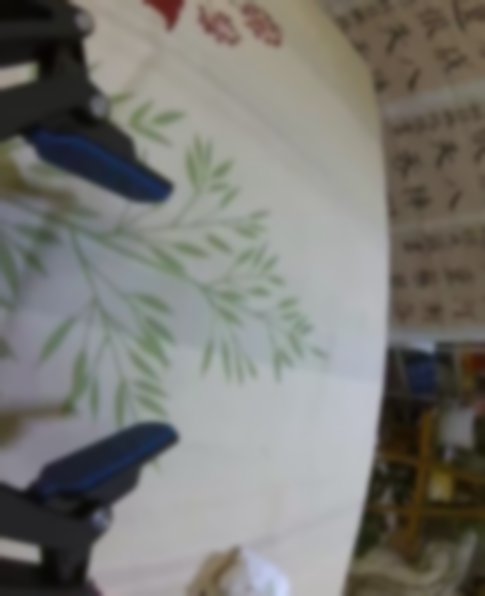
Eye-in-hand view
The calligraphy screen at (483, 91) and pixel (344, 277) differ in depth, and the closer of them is pixel (344, 277).
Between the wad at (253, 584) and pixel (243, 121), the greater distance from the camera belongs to pixel (243, 121).
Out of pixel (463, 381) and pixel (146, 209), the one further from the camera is pixel (463, 381).
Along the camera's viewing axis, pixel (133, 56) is six inches out.
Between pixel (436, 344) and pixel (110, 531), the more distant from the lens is pixel (436, 344).
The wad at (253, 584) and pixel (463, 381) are forty-eight inches apart.
